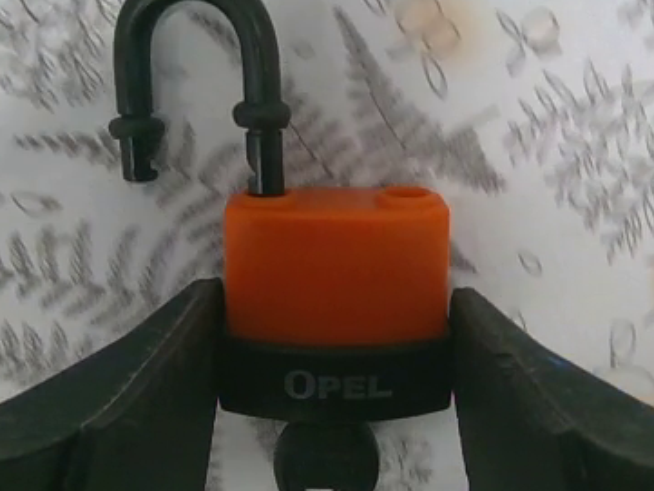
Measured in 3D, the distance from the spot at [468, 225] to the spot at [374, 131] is 28 mm.
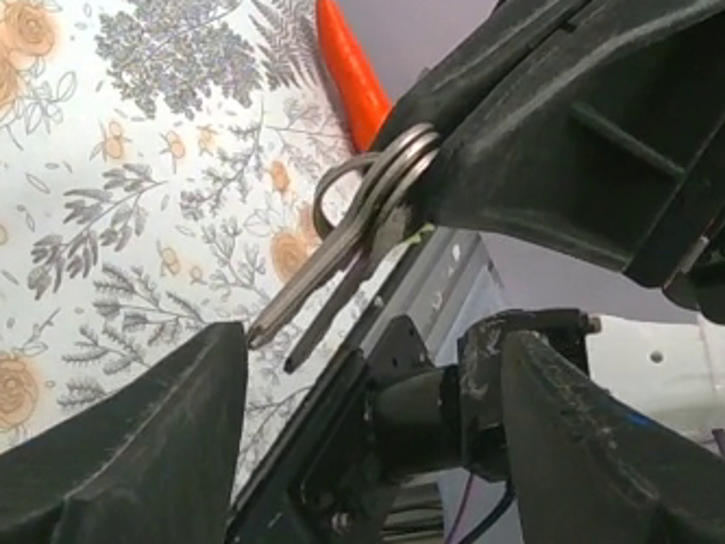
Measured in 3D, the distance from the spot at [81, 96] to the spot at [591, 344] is 294 mm.
